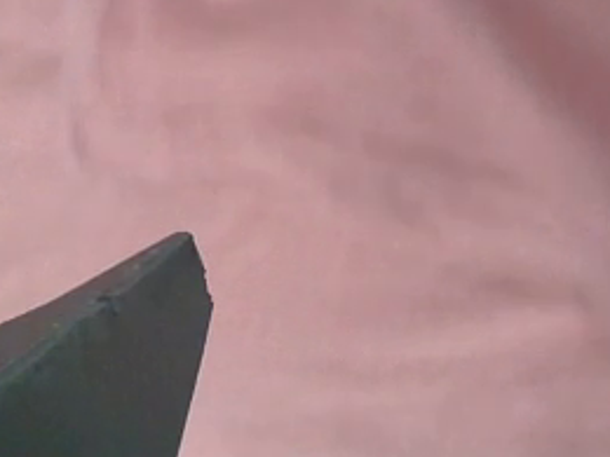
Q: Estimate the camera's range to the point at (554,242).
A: Roughly 0.251 metres
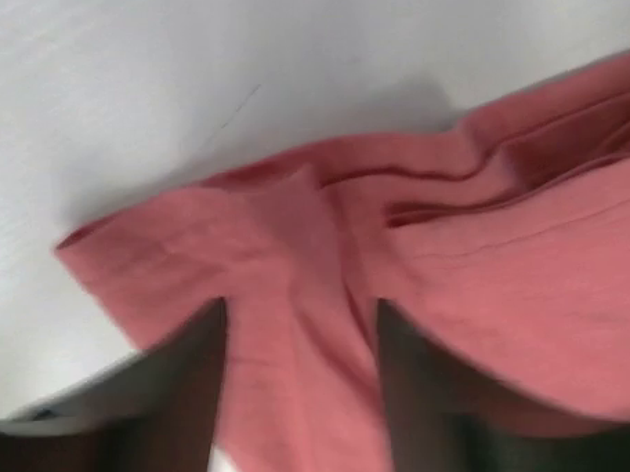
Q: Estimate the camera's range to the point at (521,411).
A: Roughly 0.072 metres
